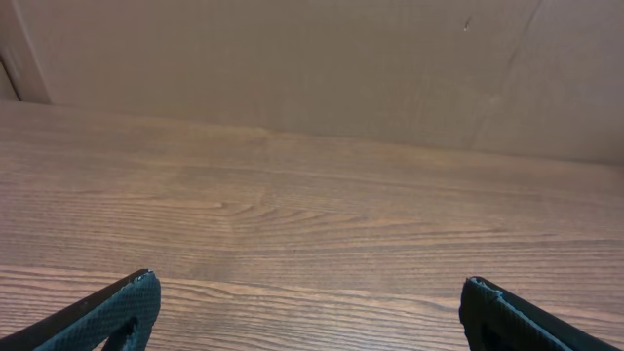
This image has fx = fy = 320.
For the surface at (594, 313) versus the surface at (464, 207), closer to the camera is the surface at (594, 313).
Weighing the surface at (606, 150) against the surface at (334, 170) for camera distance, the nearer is the surface at (334, 170).
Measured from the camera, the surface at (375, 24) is 50.6 cm away.
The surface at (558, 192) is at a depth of 52.6 cm.
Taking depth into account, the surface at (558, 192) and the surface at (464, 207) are 20.7 cm apart.
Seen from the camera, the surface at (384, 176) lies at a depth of 50.2 cm.
